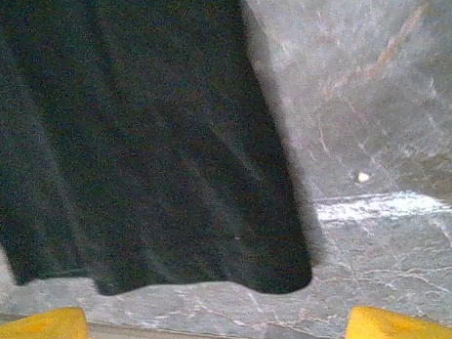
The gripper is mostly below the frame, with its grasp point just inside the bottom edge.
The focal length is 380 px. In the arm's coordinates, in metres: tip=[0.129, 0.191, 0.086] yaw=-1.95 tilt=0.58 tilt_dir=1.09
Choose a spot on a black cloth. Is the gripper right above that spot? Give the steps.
Black cloth: at (90, 90)
Going straight down, the gripper lands at: (317, 210)
Gap right in the picture: about -0.115 m
Gap up in the picture: about 0.037 m
Picture right, in the arm's axes = (cos(yaw), sin(yaw)) = (cos(-1.95), sin(-1.95)) = (-0.370, -0.929)
Picture up, in the arm's axes = (-sin(yaw), cos(yaw)) = (0.929, -0.370)
Move = gap right * picture right + gap up * picture up = -0.115 * (-0.370, -0.929) + 0.037 * (0.929, -0.370) = (0.077, 0.093) m
Target = tip + move = (0.129, 0.191) + (0.077, 0.093) = (0.206, 0.284) m
Length of the move = sqrt(0.077^2 + 0.093^2) = 0.121 m
Lined up (within 0.02 m)? 0.121 >= 0.02, so no
